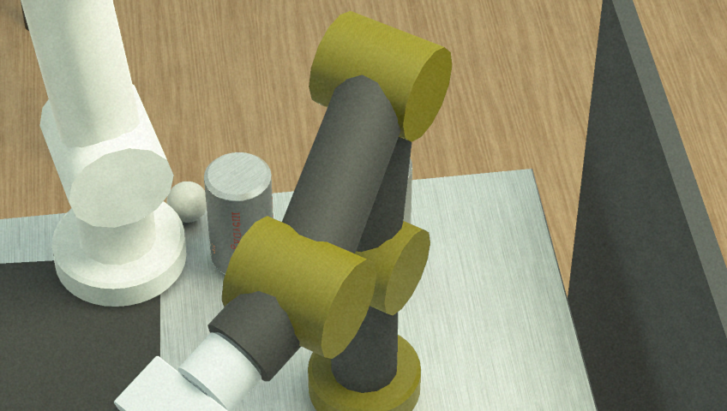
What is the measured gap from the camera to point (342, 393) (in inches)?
70.51

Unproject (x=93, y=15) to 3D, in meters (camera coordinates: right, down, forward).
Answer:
(-0.236, -0.166, 1.670)

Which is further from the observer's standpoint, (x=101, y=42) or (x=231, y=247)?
(x=231, y=247)

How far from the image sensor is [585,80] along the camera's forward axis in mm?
3211

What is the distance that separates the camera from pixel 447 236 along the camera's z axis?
1.98 meters

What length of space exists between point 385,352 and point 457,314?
0.16 metres

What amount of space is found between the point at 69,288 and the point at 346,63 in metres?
0.51

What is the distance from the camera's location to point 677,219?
66.35 inches

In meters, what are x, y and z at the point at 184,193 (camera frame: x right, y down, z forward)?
(-0.184, -0.013, 1.961)

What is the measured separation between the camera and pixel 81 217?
5.938 feet

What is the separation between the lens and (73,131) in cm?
176.7

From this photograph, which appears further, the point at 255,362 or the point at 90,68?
the point at 90,68

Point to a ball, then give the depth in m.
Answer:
(188, 201), 1.959 m

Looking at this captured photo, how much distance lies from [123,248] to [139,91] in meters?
1.34

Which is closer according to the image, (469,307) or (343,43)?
(343,43)

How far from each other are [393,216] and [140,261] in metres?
0.37

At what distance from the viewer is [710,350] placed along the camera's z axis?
5.310 feet

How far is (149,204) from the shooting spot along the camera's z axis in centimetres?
183.0
